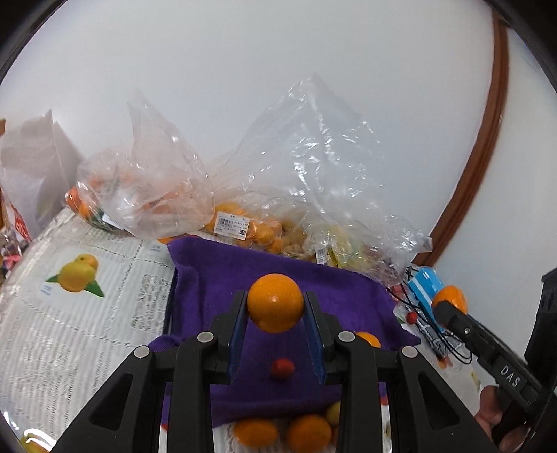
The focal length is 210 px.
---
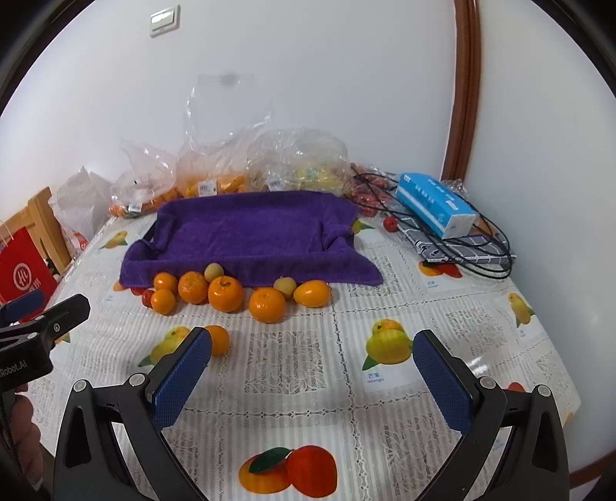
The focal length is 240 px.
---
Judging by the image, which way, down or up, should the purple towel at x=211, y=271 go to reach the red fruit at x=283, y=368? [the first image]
Down
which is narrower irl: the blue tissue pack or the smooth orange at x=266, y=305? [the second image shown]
The smooth orange
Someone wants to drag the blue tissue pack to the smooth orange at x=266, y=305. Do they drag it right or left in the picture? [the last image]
Left
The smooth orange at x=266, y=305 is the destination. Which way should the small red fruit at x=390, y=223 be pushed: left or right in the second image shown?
Left
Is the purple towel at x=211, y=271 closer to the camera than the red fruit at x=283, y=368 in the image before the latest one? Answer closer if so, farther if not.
Farther
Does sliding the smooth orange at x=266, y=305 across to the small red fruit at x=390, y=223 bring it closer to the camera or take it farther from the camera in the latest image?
Farther
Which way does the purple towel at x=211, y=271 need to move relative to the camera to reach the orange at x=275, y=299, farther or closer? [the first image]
Closer
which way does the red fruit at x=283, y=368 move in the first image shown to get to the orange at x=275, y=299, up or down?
Up
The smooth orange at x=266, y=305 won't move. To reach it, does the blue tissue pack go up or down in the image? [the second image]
Down
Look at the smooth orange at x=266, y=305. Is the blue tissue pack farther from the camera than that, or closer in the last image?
Farther
